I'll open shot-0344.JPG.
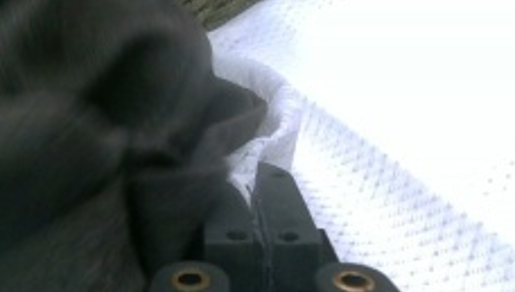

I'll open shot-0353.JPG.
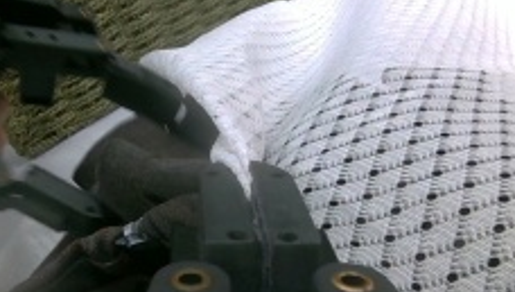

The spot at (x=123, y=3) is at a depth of 31.5 cm.
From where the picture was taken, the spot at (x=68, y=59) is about 22.5 cm away.
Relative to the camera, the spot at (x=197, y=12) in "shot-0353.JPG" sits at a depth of 34.9 cm.
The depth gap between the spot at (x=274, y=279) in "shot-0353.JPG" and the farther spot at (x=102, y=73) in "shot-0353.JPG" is 15.2 cm.
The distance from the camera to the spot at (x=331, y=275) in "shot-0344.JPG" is 7.4 cm.
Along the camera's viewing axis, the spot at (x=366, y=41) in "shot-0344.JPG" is 29.1 cm out.
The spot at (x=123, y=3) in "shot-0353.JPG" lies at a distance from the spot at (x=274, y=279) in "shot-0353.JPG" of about 27.7 cm.
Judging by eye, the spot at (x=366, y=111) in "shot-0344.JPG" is 25.7 cm from the camera.
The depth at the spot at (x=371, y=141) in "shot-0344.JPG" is 24.5 cm.
